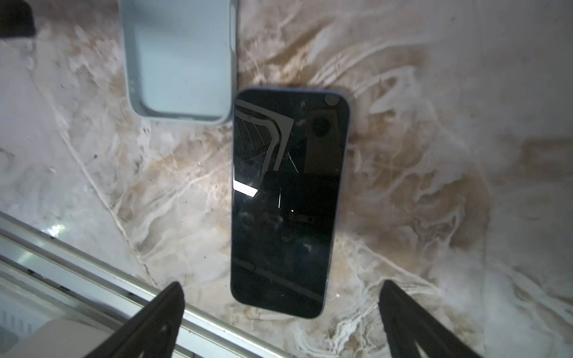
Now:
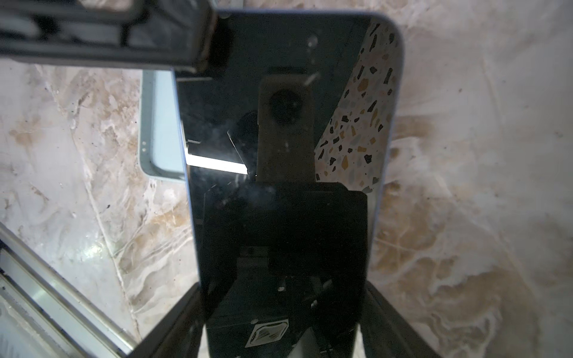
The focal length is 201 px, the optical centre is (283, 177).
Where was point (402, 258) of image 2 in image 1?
[393, 176]
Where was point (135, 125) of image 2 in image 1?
[116, 62]
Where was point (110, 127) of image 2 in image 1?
[82, 65]
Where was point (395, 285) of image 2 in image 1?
[387, 199]
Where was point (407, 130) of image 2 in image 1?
[405, 59]
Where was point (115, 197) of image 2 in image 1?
[101, 145]
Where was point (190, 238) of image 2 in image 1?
[195, 180]
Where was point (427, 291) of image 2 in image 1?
[412, 200]
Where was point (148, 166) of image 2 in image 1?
[139, 108]
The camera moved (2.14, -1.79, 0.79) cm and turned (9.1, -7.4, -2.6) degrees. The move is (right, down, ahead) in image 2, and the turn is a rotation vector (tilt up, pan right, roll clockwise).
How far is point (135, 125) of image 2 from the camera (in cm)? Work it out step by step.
In image 1: (116, 62)
Lens distortion: small, but non-square pixels can throw off triangulation
Estimated depth ≈ 15.9 cm
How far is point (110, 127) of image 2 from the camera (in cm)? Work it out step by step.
In image 1: (82, 65)
Lens distortion: small, but non-square pixels can throw off triangulation
Estimated depth ≈ 16.8 cm
